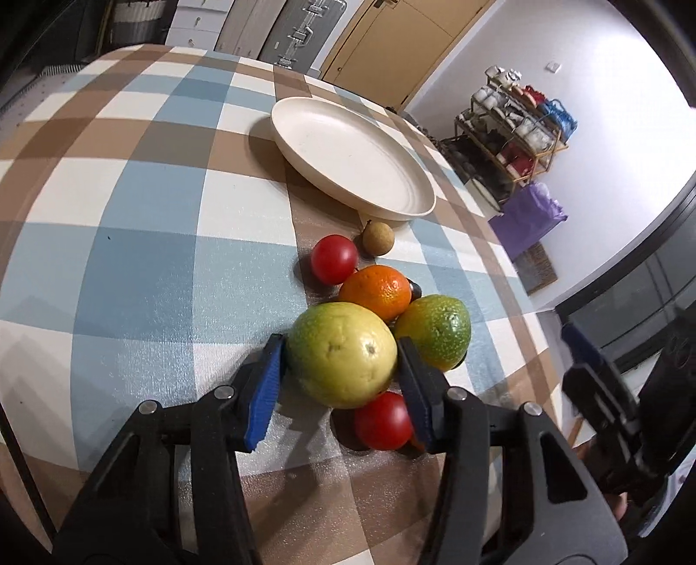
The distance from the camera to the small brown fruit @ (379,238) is 19.6 cm.
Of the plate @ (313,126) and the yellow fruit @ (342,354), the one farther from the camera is the plate.
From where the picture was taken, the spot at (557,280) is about 120.6 cm away.
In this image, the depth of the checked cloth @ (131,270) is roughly 10.8 cm.
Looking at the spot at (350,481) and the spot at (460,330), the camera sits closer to the spot at (350,481).
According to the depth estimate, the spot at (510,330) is 27.4 cm from the camera.
